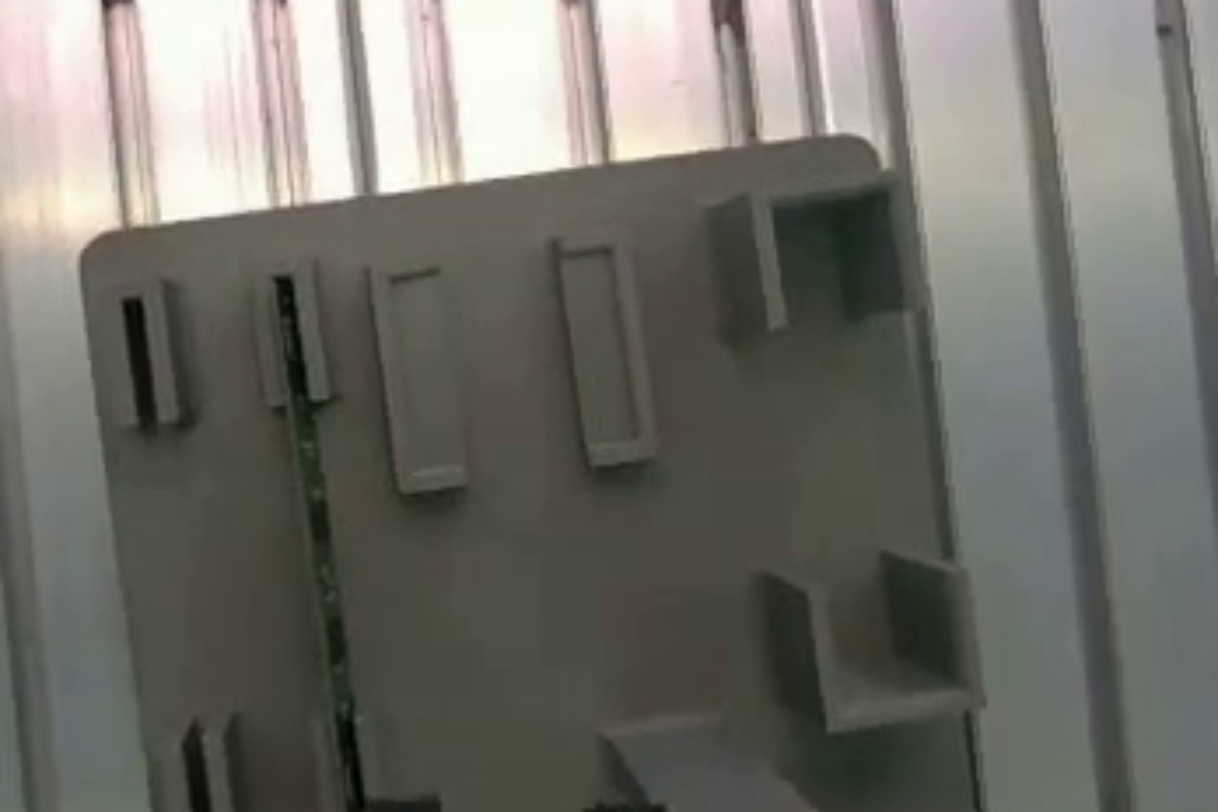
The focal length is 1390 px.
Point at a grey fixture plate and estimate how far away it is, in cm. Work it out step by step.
Location: (617, 393)
Endpoints: (136, 659), (944, 550)
Size in the image = √((944 − 136)² + (659 − 550)²) = 815 px
Actual size ≈ 20.6 cm
Depth = focal length × actual size ÷ size in the image = 1390 × 20.6 ÷ 815 = 35.1 cm
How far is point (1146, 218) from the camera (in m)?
0.365
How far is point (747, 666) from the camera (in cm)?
35.0
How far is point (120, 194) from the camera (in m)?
0.361
